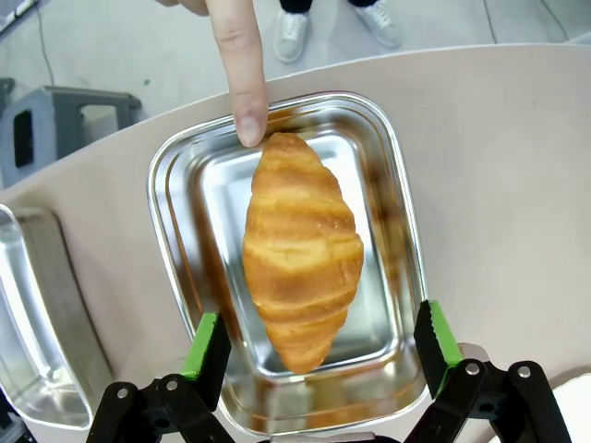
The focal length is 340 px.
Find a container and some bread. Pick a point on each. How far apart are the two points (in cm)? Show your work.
Container: pixel (171, 232), depth ≈ 17.4 cm
Bread: pixel (302, 250), depth ≈ 17.1 cm
Gap in the image plane ≈ 7.2 cm
Depth gap = 17.4 - 17.1 = 0.3 cm
Distance = √(gap in the image plane² + depth gap²) = √(7.2² + 0.3²) = 7.2 cm
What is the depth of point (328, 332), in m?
0.20
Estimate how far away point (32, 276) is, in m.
0.18
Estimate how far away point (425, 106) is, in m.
0.20
